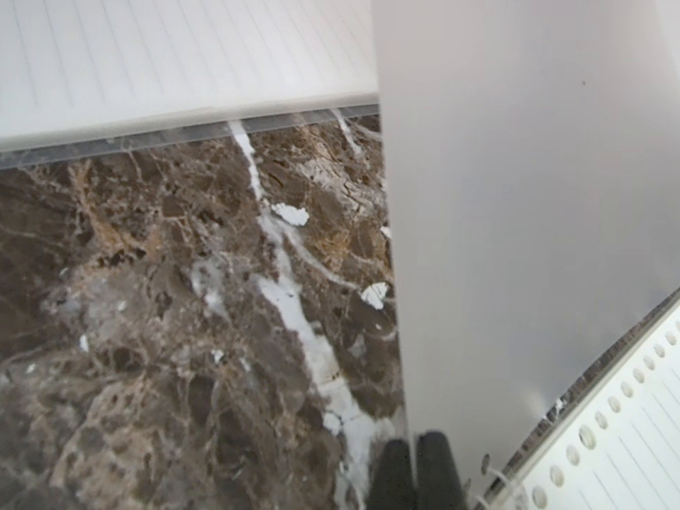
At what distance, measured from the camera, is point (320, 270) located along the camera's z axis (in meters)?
0.16

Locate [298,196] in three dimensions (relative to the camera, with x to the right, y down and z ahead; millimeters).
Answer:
(-13, -20, 172)

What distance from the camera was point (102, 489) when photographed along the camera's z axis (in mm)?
122

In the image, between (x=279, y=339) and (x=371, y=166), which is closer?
(x=279, y=339)

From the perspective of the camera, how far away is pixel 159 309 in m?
0.14

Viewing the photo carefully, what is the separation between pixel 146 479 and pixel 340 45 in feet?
0.56

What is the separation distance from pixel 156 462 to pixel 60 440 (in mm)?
21

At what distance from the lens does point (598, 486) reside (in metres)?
0.14

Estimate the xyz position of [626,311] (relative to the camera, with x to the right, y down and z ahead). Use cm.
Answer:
(11.5, 2.1, 17.8)

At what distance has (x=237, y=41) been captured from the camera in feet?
0.65

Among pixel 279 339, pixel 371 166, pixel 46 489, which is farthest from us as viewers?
pixel 371 166

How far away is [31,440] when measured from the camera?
4.86 inches

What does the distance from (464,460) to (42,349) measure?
4.35 inches

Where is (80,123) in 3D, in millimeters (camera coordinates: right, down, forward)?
(-80, -40, 160)

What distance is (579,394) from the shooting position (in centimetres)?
15.9

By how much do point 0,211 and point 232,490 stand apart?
0.308 feet

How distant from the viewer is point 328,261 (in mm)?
163

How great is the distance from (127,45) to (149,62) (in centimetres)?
1.0

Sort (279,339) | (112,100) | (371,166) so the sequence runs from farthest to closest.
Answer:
1. (371,166)
2. (112,100)
3. (279,339)

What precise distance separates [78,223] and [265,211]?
52mm

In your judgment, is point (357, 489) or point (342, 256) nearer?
point (357, 489)

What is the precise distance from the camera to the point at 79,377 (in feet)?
0.43
